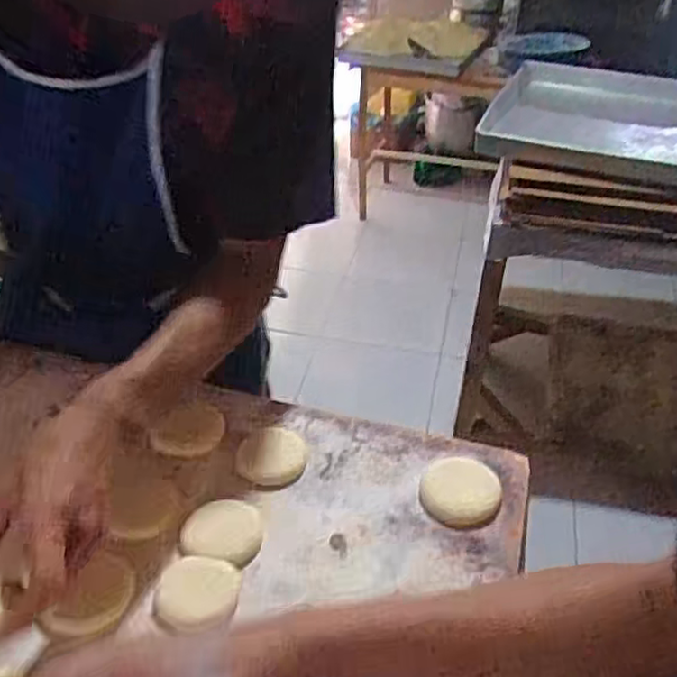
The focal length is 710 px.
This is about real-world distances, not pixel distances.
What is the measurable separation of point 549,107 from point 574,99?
14.9cm

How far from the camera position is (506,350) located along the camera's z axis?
87.03 inches

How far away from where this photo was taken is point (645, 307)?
2234 millimetres

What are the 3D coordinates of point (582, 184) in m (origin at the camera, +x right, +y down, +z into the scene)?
(0.501, -0.316, 1.466)

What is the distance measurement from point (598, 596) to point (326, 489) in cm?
27.4

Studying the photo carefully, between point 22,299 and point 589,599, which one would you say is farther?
point 22,299

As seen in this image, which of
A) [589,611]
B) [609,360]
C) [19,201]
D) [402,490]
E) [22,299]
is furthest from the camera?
[609,360]

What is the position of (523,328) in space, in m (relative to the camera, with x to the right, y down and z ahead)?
(0.574, -0.031, 2.216)

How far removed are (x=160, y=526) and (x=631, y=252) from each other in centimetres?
115.0

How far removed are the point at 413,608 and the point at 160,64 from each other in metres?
0.433

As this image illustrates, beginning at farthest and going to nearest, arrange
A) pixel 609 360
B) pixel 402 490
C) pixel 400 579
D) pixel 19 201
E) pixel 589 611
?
pixel 609 360, pixel 19 201, pixel 402 490, pixel 400 579, pixel 589 611

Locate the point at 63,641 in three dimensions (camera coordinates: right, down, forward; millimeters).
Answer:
(-198, 218, 510)

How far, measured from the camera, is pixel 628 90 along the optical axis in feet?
7.454

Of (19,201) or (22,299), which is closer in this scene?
(19,201)

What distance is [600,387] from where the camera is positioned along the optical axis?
1964mm

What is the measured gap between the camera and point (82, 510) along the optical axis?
43.0 centimetres

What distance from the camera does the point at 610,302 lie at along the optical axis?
2.268m

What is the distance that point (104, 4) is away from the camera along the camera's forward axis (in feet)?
2.085

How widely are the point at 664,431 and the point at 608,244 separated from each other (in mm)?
723

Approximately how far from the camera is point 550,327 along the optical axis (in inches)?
88.83

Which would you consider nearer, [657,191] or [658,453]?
[657,191]

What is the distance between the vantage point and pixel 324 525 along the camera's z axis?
59.9 centimetres

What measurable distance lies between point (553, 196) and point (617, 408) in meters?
0.736
